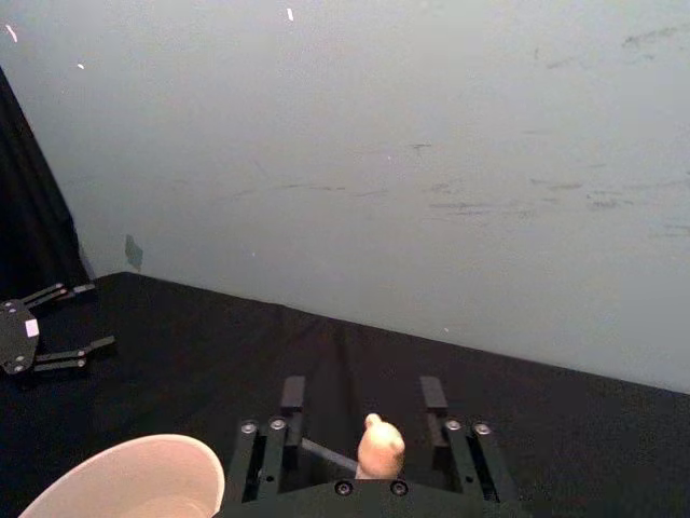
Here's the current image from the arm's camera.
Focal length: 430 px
**does the camera sit more than 20 inches from the spot at pixel [589, 445]
A: No
B: Yes**
A

**Let me know the depth of the spot at pixel [166, 28].
A: 20.8 inches
B: 11.3 inches**
A

**Are the camera and the spot at pixel [22, 45] separated by more than 20 inches?
A: Yes
B: No**
A

**What is the distance between the camera and the spot at pixel [43, 466]?
A: 15.4 inches
B: 9.9 inches
C: 24.0 inches**
A

**Depth of the spot at pixel [119, 425] minus depth of the spot at pixel [656, 101]?
A: 5.2 inches
B: 3.0 inches**
A

**For this image, is the spot at pixel [146, 392] less than 39 inches away from the camera?
A: No
B: Yes**
B

